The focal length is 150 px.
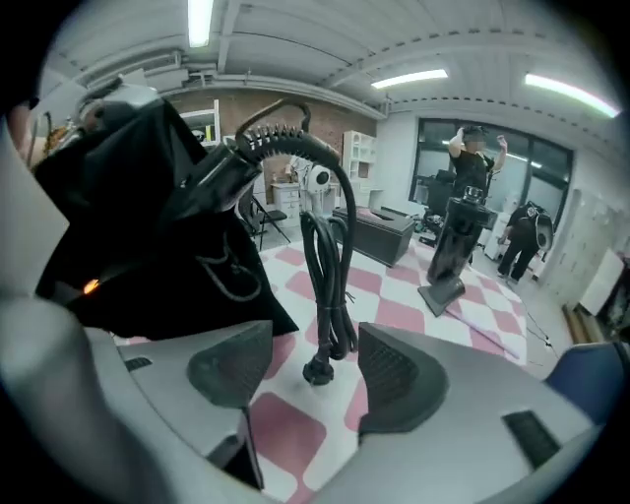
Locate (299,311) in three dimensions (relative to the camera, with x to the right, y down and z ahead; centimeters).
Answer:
(-2.2, 10.2, 23.5)

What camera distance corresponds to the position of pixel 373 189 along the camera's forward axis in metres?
3.222

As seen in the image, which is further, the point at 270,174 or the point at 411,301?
the point at 270,174

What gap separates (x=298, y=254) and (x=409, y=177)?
3.910 metres

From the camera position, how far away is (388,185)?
135.04 inches

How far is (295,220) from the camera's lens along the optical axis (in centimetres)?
273.9

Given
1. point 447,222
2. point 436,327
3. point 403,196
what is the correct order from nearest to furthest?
1. point 436,327
2. point 447,222
3. point 403,196

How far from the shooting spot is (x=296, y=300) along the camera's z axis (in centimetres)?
25.6

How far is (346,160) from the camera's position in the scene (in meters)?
3.049

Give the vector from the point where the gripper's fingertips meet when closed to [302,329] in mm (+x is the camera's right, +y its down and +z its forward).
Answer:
(-8, 65, 100)

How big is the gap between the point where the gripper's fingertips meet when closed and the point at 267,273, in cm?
23.6

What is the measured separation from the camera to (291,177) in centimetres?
274.3

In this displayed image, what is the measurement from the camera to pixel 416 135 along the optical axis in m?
2.478

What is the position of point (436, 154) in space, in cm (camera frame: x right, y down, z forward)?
(279.0, -217.3, 242.9)

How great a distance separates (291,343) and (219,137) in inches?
93.64

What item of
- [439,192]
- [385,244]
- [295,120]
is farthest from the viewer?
[295,120]

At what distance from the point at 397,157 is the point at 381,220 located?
3.940 meters

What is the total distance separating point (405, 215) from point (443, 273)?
381.5 centimetres

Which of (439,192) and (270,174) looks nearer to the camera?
(439,192)

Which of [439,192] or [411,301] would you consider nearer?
[411,301]

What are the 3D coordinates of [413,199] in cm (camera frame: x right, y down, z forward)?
(253.5, -127.8, 321.6)

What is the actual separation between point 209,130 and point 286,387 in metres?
2.562

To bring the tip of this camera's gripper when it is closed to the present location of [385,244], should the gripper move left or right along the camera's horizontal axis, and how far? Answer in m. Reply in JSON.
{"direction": "right", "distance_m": 0.174}

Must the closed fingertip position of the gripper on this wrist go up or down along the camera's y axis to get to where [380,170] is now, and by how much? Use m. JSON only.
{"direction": "up", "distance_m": 2.135}

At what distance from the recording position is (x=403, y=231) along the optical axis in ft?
0.946

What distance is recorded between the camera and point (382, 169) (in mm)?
3383

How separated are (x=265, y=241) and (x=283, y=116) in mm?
2364
